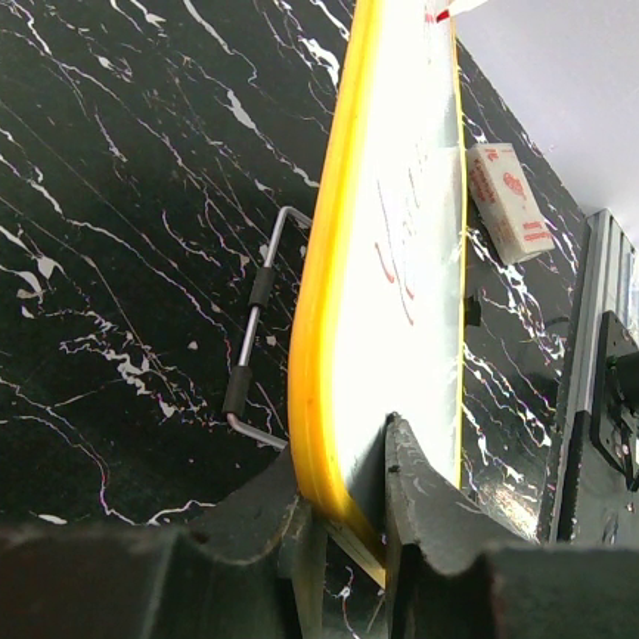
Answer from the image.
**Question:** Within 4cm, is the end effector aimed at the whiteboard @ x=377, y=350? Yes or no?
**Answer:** Yes.

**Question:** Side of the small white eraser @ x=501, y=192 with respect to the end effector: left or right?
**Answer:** Right.

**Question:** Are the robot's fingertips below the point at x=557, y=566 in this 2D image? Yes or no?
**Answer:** No.

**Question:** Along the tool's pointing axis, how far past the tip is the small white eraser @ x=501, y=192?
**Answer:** 14.9in.

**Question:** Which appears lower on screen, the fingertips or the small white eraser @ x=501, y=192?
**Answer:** The fingertips.

